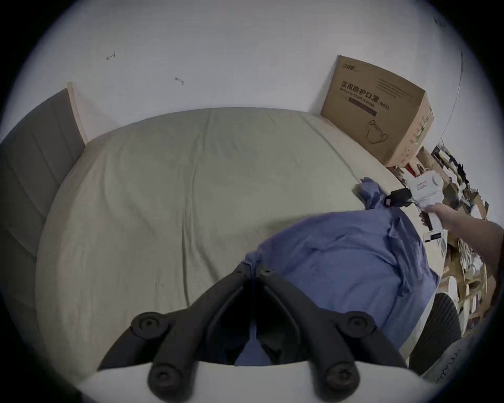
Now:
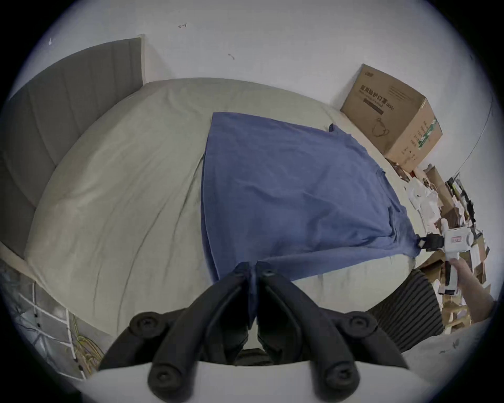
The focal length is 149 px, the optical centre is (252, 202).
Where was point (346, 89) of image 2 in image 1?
[324, 88]
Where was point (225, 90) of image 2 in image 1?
[179, 139]
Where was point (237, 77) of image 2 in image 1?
[193, 105]
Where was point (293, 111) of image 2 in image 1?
[281, 150]
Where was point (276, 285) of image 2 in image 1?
on the gripper
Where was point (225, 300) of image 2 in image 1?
on the gripper
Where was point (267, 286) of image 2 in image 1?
on the gripper
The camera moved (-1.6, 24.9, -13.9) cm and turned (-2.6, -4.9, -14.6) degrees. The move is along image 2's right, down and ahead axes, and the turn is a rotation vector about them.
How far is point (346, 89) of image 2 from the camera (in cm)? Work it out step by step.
Match in image 1: (324, 88)
Lens distortion: too large to triangulate
Estimated depth ≈ 79.4 cm
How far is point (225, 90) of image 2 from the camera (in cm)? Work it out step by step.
Match in image 1: (179, 139)
Lens distortion: too large to triangulate
Estimated depth ≈ 56.6 cm
